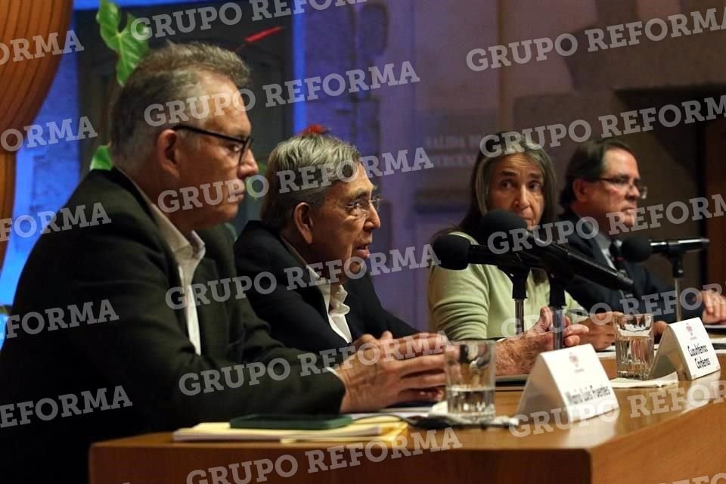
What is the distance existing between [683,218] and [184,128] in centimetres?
873

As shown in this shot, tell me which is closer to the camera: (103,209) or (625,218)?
(103,209)

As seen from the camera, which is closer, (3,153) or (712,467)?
(712,467)

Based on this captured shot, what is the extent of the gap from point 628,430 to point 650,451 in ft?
0.58

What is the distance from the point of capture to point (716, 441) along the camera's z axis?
13.2ft

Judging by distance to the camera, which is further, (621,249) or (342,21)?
(342,21)

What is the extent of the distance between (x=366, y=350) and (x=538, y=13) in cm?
794

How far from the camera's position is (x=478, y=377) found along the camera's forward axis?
3240mm

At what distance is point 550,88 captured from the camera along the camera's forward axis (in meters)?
11.7

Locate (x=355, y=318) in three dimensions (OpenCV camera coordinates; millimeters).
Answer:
(-21, 199, 6051)

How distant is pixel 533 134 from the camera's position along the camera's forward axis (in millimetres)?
11547

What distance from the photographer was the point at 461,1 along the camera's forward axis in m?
11.4

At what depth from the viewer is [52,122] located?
10094mm

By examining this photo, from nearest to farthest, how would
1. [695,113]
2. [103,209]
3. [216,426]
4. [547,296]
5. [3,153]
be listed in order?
[216,426] < [103,209] < [547,296] < [3,153] < [695,113]

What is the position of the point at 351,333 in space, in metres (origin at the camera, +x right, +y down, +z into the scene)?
(-0.03, 0.23, 5.90)

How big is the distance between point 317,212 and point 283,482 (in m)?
2.87

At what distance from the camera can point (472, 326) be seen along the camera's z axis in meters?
6.71

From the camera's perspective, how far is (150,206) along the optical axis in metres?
4.13

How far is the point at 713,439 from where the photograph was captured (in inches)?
157

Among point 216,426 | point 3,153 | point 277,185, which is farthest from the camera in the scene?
point 3,153

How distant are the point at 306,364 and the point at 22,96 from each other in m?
5.75

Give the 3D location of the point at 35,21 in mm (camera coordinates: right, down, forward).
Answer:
(-1376, -925, 9719)

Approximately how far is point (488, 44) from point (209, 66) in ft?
23.7
